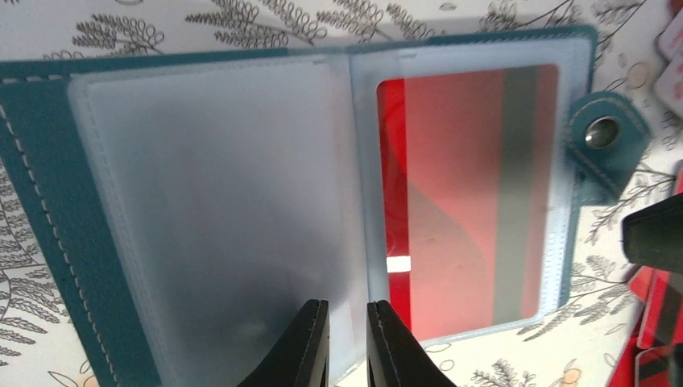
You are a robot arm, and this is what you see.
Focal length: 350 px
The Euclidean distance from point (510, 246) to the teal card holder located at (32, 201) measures 13.9 centimetres.
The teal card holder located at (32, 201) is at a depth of 9.0 centimetres.
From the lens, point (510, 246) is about 11.4 centimetres away.
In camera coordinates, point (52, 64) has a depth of 8.4 centimetres.
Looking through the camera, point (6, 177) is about 8.9 centimetres away.
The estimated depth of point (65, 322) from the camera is 10.3 centimetres.
